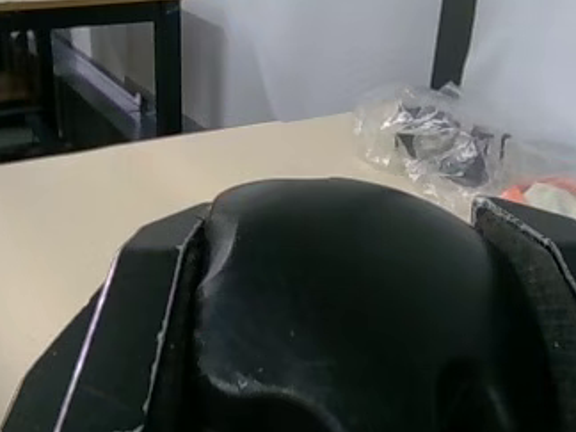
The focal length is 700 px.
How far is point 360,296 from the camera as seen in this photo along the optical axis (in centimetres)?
7.1

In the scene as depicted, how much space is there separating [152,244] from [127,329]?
0.53 inches

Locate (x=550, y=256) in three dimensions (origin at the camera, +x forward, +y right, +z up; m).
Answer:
(0.073, 0.027, -0.004)

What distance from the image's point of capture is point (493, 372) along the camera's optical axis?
70 millimetres

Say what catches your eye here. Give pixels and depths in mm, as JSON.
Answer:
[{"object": "rounded black handle", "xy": [326, 336], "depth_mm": 67}]

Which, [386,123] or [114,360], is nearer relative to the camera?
[114,360]

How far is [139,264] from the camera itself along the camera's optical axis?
73 millimetres

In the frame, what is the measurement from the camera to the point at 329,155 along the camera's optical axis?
91.0 centimetres

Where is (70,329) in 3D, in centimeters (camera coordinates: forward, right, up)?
(6.7, -2.1, -1.1)

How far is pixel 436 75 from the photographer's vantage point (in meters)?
1.18

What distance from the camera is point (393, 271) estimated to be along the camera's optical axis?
2.92 inches

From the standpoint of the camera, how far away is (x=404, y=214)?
8.3 centimetres

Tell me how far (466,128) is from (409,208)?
0.76 m

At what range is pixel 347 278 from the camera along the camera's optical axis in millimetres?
72

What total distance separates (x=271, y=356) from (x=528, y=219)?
0.119ft

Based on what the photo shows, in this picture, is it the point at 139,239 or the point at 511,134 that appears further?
the point at 511,134

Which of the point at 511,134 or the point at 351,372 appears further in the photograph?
the point at 511,134

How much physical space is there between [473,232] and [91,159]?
83.0cm
